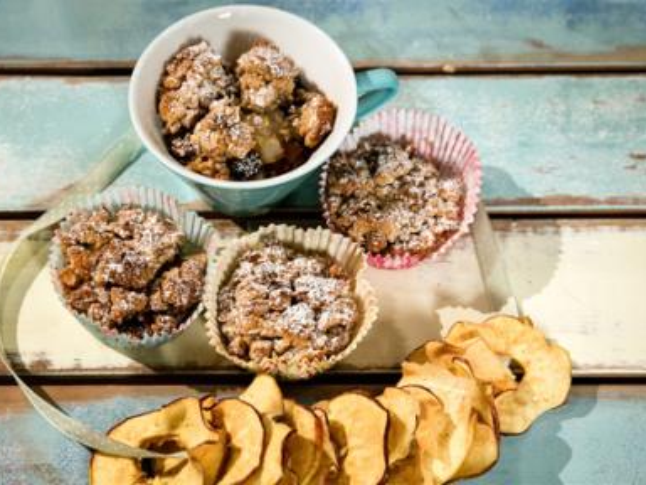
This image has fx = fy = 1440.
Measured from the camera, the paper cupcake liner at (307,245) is 625 millimeters away.
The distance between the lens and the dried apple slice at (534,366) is 608 millimeters.
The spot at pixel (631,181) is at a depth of 675 millimeters.
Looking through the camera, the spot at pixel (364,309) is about 613 millimeters away.
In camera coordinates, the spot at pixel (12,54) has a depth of 692 millimeters.
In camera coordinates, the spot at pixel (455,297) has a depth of 649 millimeters.
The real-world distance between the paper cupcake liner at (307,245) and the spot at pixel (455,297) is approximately 75 millimeters.
